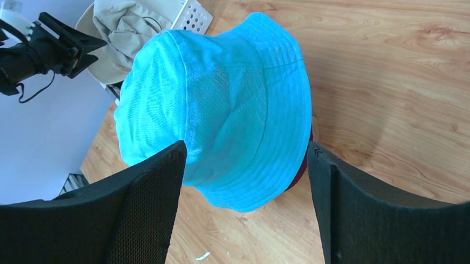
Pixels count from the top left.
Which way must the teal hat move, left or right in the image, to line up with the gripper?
right
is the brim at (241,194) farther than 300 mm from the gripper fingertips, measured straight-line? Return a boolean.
false
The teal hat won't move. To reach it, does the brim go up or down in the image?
up
